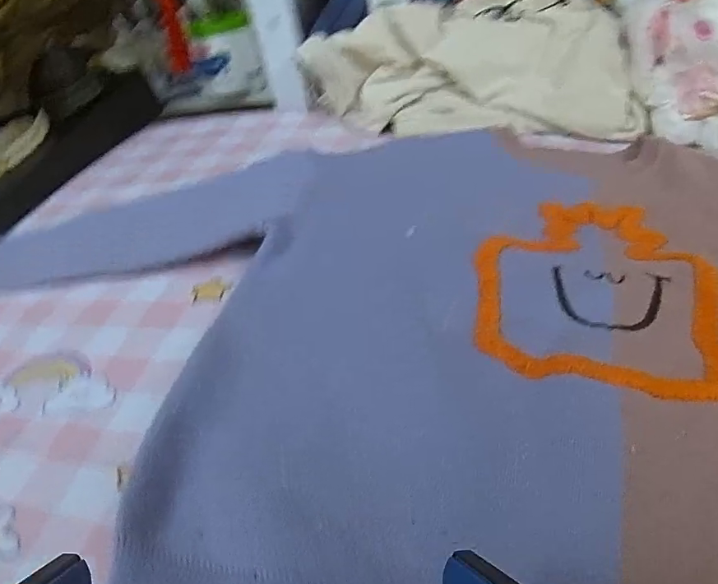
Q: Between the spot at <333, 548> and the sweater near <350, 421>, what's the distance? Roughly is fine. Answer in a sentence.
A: The distance from the spot at <333, 548> to the sweater near <350, 421> is 61 millimeters.
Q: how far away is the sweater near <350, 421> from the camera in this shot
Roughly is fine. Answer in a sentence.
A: The camera is separated from the sweater near <350, 421> by 253 millimeters.
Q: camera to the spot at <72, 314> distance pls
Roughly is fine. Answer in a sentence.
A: The camera is separated from the spot at <72, 314> by 369 millimeters.
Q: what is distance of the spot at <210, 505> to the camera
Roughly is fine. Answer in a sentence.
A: The z-distance from the camera to the spot at <210, 505> is 223 millimeters.
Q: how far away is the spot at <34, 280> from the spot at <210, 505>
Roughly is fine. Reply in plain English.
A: Straight-line distance, the spot at <210, 505> to the spot at <34, 280>: 283 millimeters.
